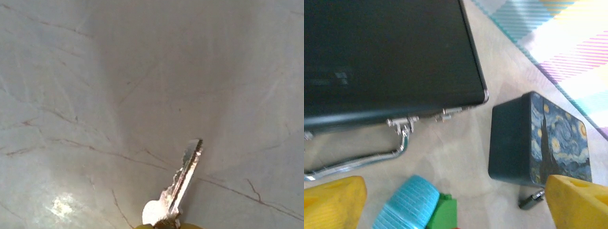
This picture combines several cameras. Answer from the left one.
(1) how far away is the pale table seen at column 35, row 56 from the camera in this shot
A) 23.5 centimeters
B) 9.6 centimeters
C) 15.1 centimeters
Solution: B)
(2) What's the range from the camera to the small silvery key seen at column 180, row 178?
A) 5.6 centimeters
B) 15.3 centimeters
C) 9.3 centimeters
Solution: C)
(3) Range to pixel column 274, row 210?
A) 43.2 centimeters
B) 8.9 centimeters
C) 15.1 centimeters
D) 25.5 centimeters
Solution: B)
